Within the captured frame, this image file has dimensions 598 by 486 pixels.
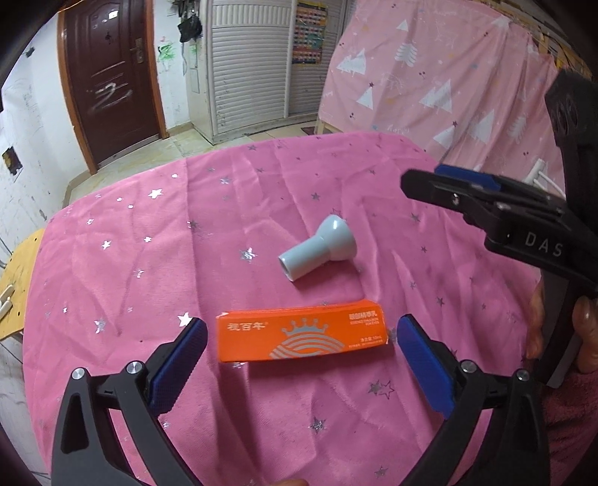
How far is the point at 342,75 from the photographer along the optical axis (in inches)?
46.65

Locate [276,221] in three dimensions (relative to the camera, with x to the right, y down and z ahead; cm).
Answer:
(-2.0, -2.7, 18.6)

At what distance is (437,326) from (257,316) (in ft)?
0.416

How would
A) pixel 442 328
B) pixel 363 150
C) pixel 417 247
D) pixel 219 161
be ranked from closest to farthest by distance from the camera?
pixel 442 328
pixel 417 247
pixel 219 161
pixel 363 150

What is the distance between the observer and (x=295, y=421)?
0.327 feet

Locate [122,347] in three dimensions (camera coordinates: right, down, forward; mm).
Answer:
(-118, 62, 109)

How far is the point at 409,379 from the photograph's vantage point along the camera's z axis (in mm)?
117

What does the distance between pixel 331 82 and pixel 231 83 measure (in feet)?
2.502

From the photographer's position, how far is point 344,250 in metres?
0.150

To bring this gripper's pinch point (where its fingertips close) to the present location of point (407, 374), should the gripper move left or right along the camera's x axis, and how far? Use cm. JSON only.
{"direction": "right", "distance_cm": 6.7}

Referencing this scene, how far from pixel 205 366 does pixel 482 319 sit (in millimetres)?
213

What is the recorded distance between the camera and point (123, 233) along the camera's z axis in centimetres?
16.3

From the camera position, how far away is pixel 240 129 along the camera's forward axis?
1734 millimetres

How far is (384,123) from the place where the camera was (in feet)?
3.909

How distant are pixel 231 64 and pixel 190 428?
1.951 metres

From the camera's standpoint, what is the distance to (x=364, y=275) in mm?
163

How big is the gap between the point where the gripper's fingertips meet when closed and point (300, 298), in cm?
1.8

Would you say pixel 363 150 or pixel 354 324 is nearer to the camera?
pixel 354 324

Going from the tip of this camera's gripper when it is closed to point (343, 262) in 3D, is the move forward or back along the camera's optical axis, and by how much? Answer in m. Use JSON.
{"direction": "forward", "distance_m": 0.038}

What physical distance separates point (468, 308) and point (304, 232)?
0.504 feet

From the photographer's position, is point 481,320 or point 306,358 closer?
point 306,358

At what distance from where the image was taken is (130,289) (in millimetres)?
135

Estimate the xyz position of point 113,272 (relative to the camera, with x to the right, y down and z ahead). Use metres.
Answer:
(-0.151, 0.014, 0.139)

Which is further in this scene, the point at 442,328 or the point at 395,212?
the point at 395,212

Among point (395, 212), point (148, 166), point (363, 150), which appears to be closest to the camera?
point (395, 212)

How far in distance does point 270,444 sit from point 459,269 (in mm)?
203

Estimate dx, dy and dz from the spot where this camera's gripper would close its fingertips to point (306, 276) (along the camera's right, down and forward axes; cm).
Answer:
(0.4, -2.0, 2.7)
